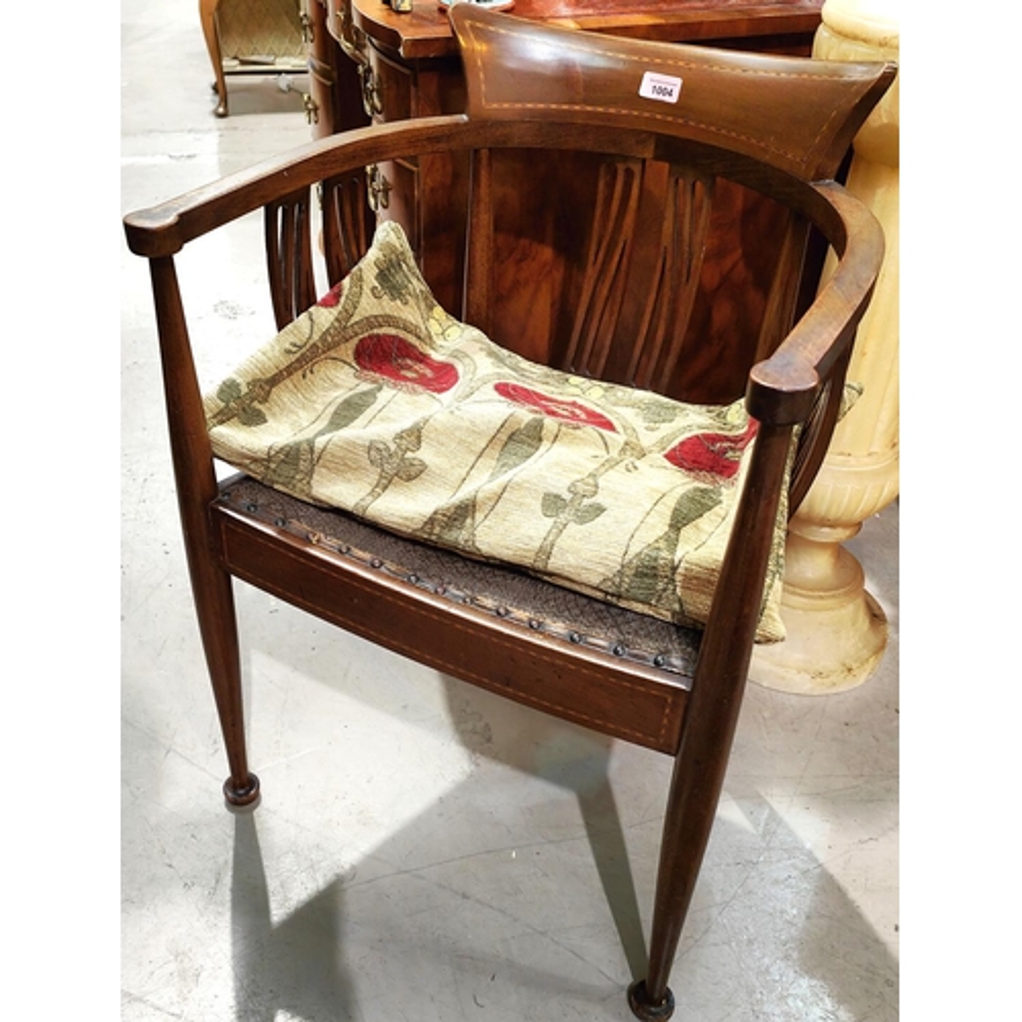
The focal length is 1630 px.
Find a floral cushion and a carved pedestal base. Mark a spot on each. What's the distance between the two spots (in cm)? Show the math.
Floral cushion: pixel (491, 448), depth ~ 147.7 cm
Carved pedestal base: pixel (824, 620), depth ~ 185.8 cm
Gap across the image ~ 41.8 cm
Depth gap = 185.8 - 147.7 = 38.1 cm
Total distance = sqrt(gap across the image**2 + depth gap**2) = sqrt(41.8**2 + 38.1**2) = 56.6 cm
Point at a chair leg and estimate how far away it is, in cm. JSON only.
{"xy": [225, 675], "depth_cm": 158.5}
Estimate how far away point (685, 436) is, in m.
1.54
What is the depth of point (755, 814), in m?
1.70
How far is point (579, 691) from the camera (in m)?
1.35
